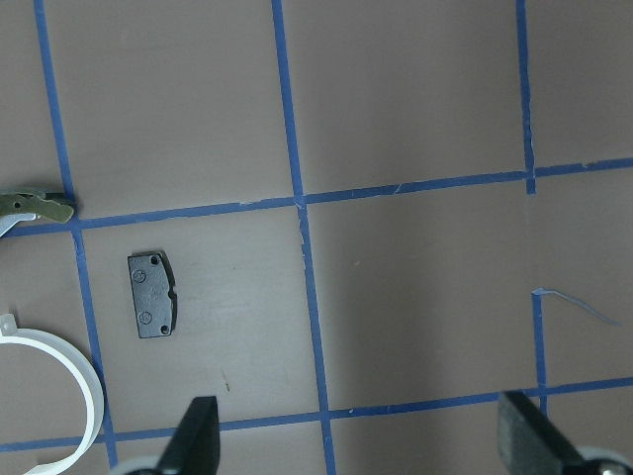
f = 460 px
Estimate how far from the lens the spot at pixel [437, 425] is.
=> Depth: 50.9 centimetres.
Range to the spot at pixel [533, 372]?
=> Approximately 50.2 centimetres.
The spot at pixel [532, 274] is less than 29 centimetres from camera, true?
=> No.
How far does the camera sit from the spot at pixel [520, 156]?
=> About 47.8 centimetres.
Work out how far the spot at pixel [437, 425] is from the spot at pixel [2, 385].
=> Estimated: 48.5 centimetres.
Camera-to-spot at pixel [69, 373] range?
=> Estimated at 50.4 centimetres.
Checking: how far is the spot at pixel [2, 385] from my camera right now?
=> 50.6 centimetres or so.
